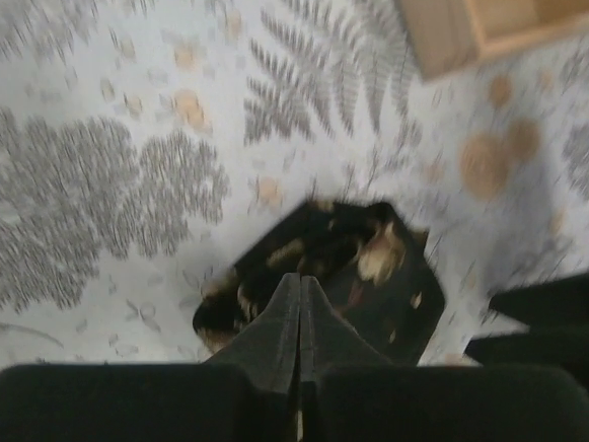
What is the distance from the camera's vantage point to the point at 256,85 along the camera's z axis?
235mm

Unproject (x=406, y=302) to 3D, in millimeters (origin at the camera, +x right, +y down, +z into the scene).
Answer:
(52, 38, 200)

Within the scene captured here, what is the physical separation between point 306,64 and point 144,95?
0.090 metres

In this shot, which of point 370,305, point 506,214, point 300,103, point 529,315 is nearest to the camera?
point 370,305

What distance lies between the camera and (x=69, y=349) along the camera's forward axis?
20.1 cm

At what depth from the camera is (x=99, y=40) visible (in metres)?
0.209

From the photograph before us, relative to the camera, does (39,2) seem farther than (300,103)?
No

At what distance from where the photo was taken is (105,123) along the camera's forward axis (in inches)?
8.23

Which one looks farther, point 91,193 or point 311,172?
point 311,172

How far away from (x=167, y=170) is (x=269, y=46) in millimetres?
88

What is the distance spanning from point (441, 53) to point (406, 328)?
15.9 centimetres

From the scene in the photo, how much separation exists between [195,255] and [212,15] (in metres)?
0.124

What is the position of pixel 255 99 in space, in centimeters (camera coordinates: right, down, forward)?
(-2.0, -6.5, 23.5)

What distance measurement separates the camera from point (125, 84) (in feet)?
0.697

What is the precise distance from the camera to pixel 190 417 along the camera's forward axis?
3.1 centimetres

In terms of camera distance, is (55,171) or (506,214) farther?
(506,214)

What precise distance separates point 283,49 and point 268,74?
0.058 ft

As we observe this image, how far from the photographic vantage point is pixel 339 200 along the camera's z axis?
25.0 centimetres

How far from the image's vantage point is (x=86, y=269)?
8.06 inches

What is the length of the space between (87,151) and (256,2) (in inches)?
4.66

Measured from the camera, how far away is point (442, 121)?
27.7 cm

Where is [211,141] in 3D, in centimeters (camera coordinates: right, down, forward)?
(-4.2, -4.1, 22.6)

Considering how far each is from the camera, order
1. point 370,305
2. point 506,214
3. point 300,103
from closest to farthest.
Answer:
point 370,305 → point 300,103 → point 506,214
